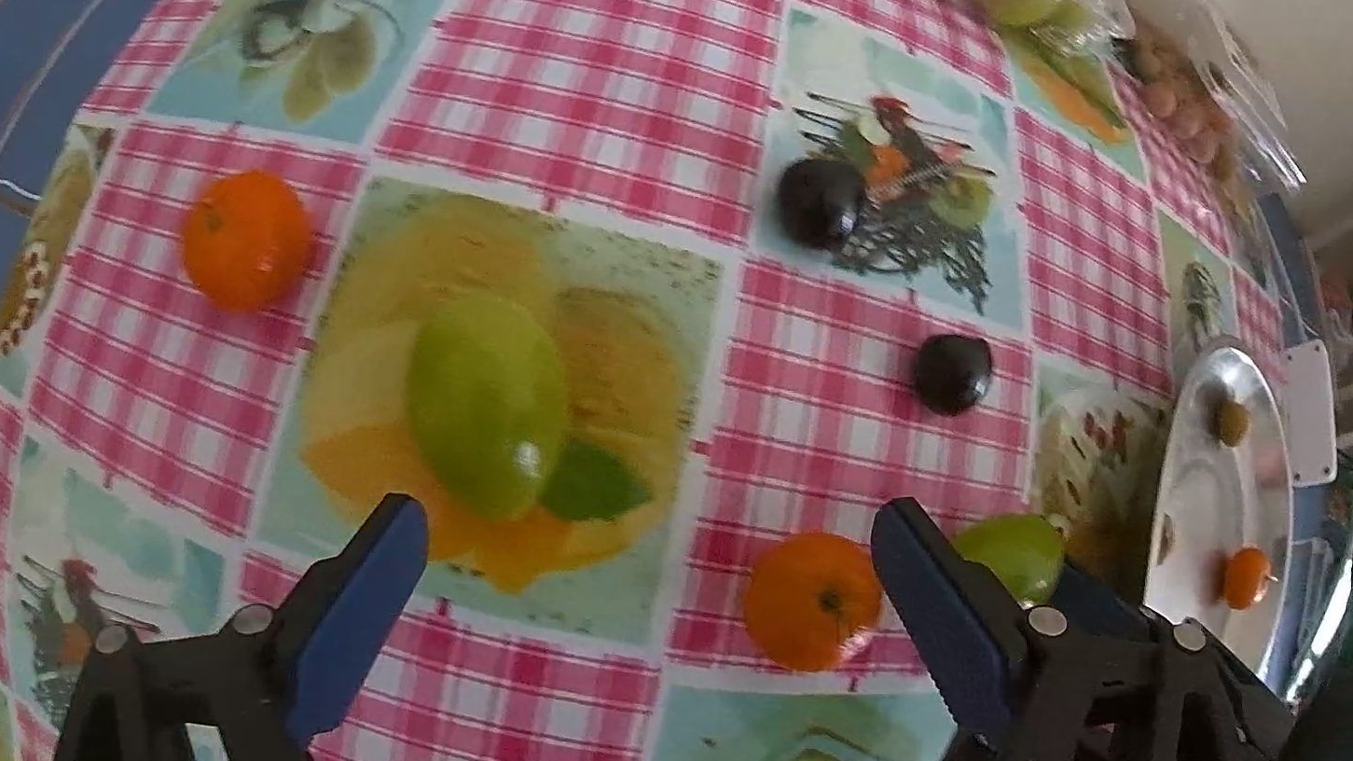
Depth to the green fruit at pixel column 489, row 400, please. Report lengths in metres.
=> 0.121m.
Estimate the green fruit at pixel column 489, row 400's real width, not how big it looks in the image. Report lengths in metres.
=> 0.037m.
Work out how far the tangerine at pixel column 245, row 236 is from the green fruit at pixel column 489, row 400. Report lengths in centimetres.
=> 8.2cm.
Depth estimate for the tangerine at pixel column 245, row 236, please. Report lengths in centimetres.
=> 12.2cm.
